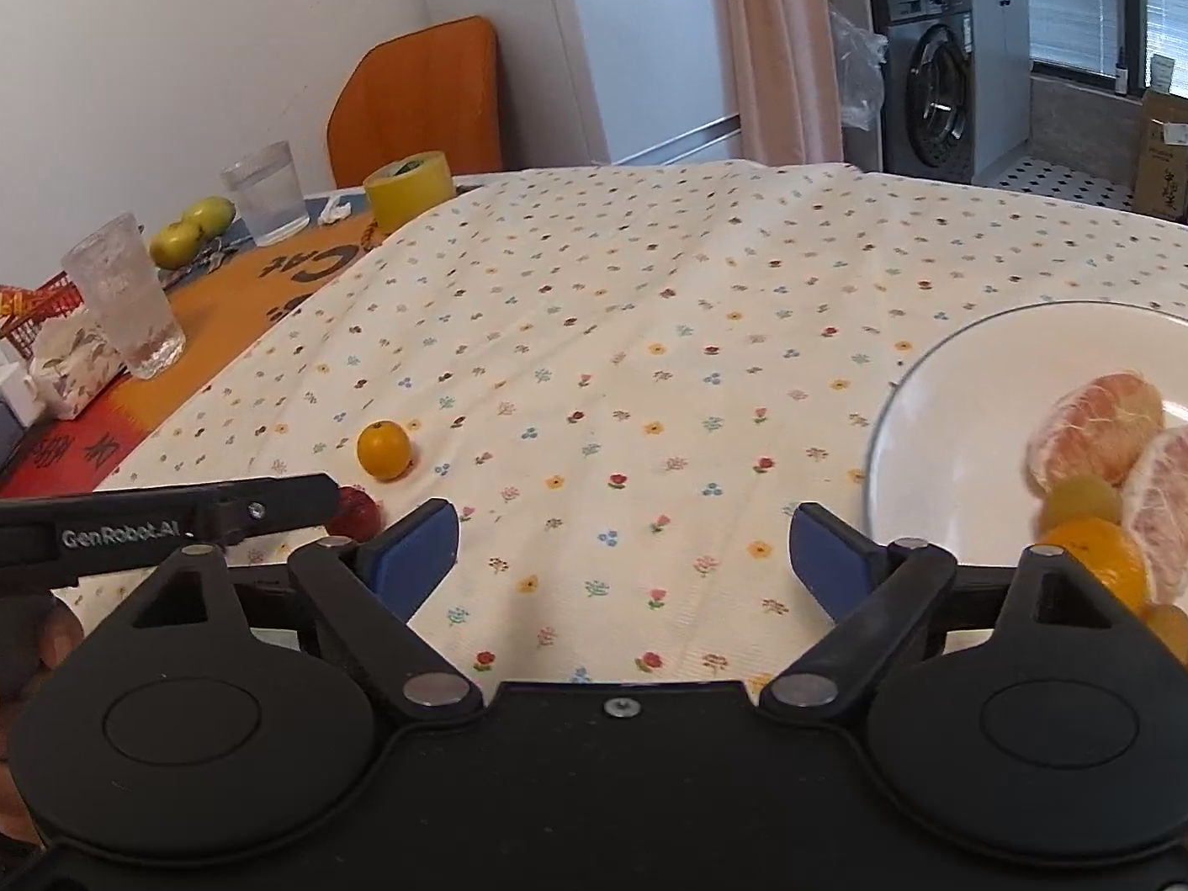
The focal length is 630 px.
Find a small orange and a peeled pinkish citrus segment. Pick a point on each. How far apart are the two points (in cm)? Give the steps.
Small orange: pixel (382, 447), depth ≈ 25.5 cm
Peeled pinkish citrus segment: pixel (1097, 432), depth ≈ 17.2 cm
Offset in the image plane ≈ 26.9 cm
Depth offset = 25.5 - 17.2 = 8.3 cm
Straight-line distance = √(offset in the image plane² + depth offset²) = √(26.9² + 8.3²) = 28.2 cm
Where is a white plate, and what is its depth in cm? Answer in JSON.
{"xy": [947, 447], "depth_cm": 18.9}
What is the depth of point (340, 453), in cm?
27.9
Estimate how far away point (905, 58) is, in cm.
137.5
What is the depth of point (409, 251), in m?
0.431
